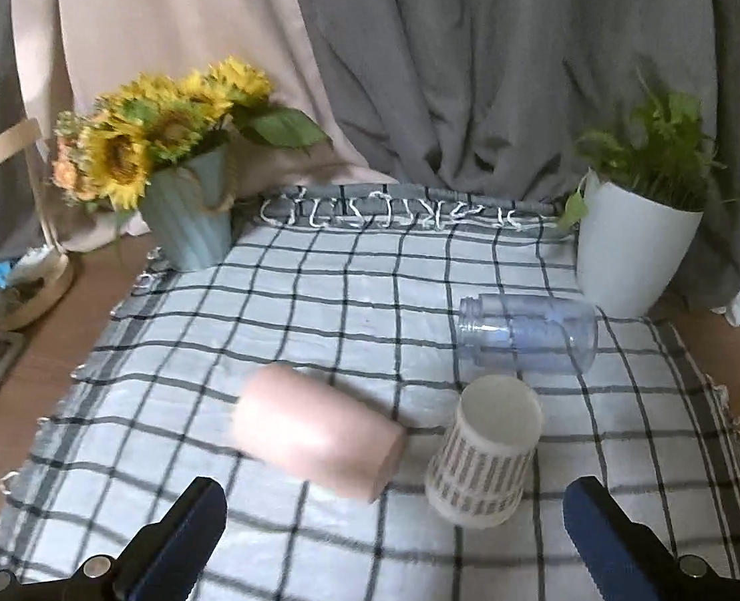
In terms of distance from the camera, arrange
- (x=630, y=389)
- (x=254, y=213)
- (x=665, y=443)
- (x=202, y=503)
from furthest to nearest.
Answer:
(x=254, y=213), (x=630, y=389), (x=665, y=443), (x=202, y=503)

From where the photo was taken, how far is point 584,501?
0.284 ft

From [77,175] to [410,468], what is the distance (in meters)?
0.434

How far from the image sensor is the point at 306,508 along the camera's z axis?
25.9 cm

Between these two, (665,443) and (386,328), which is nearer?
(665,443)

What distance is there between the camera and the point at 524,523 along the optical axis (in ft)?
0.782

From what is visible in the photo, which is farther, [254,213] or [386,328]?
[254,213]

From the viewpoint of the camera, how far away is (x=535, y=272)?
0.482 meters

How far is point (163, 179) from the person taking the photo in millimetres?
414

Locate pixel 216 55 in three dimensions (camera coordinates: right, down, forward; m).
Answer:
(-0.214, -0.348, 0.468)

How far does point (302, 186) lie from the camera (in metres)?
0.592

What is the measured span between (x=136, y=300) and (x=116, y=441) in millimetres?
229

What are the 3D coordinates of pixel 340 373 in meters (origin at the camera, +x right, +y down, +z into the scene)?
(-0.026, 0.065, 0.361)

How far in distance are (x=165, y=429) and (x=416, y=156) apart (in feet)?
1.475

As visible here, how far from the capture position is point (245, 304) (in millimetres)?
455

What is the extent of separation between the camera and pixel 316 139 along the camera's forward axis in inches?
19.39

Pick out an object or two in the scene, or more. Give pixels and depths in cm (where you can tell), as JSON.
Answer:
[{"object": "white potted plant", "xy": [633, 258], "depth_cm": 36.5}, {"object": "checked cloth", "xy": [332, 578], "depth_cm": 21.7}, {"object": "clear plastic jar", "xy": [525, 342]}, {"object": "white paper cup", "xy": [485, 451], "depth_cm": 20.1}, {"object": "sunflower vase", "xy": [185, 224], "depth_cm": 47.4}, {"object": "pink cup", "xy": [316, 437], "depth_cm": 24.6}]

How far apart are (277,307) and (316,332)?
66 mm
